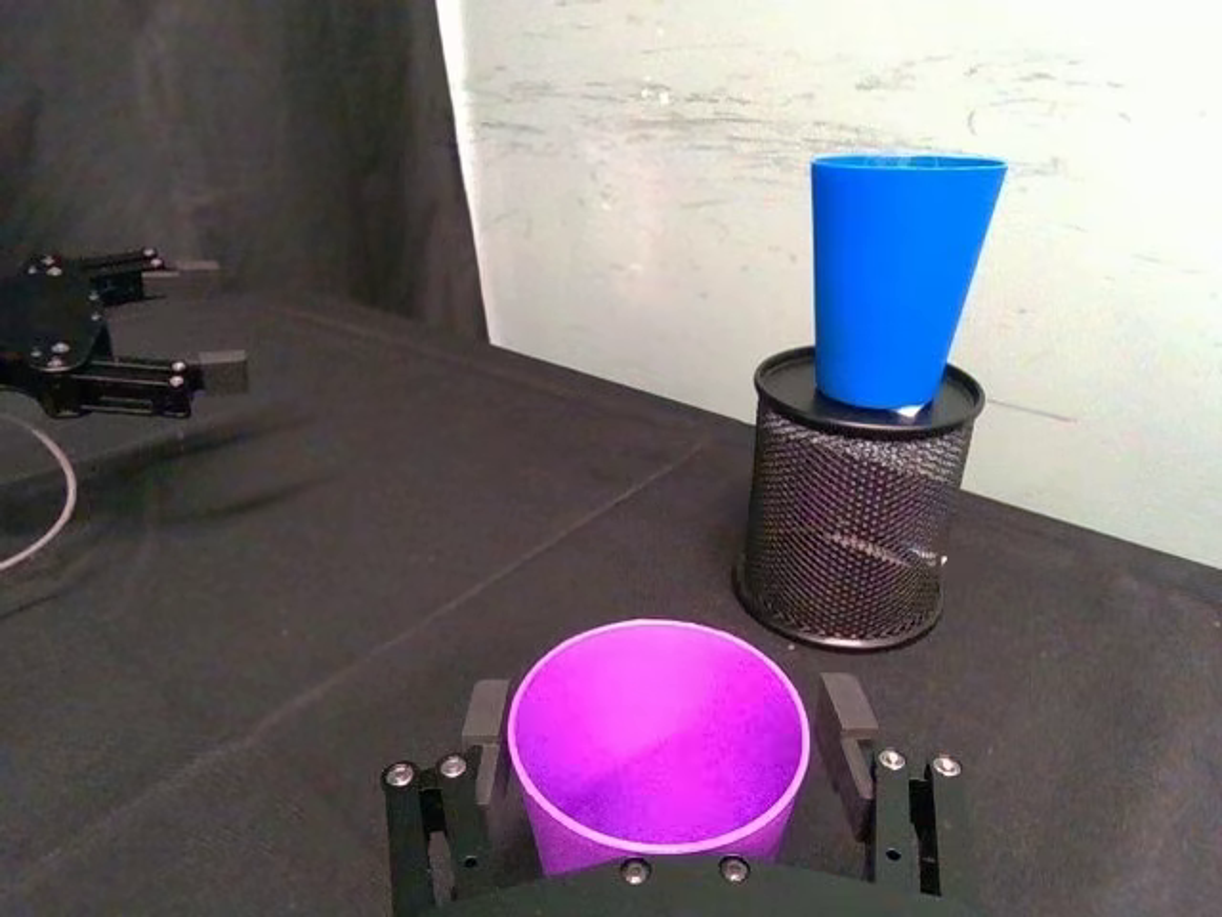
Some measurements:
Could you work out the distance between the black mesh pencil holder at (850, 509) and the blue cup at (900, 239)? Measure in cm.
9.4 cm
